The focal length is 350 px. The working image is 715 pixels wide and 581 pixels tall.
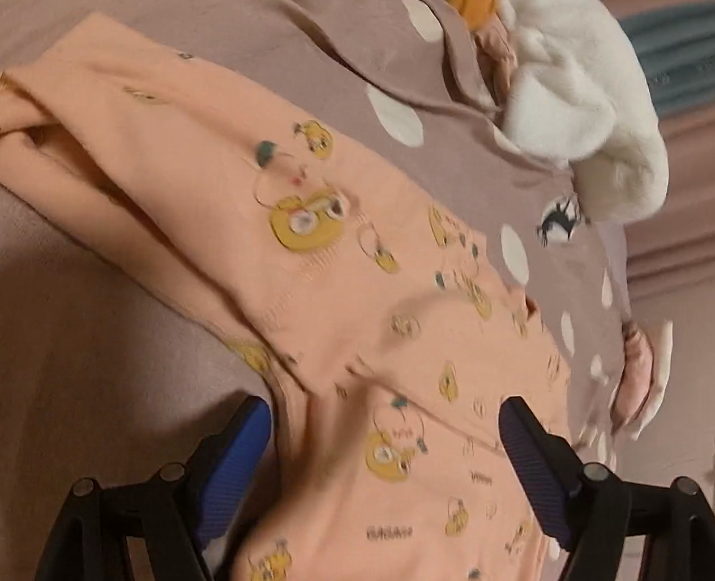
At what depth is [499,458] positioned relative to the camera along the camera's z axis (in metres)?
0.232

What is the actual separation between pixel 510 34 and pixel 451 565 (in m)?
0.534

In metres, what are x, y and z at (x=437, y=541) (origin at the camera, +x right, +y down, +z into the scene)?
(0.043, 0.144, 0.159)

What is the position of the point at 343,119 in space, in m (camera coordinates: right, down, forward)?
(-0.011, -0.111, 0.207)

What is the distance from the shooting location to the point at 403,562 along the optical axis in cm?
13.9

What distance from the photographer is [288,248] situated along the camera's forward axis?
14.5cm

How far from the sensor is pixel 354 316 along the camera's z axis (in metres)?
0.165

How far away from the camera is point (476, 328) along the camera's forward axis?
22.8cm

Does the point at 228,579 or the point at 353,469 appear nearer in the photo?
the point at 228,579

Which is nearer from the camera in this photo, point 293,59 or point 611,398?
point 293,59

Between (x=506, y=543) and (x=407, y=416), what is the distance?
0.166 m

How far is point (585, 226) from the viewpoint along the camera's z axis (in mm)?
475

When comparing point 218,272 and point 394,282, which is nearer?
point 218,272

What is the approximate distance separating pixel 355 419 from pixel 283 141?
0.450 feet

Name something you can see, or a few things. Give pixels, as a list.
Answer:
- folded-over sleeve [77, 127]

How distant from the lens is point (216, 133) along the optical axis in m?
0.134

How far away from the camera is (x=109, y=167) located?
0.319ft

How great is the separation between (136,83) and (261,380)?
14.3 cm
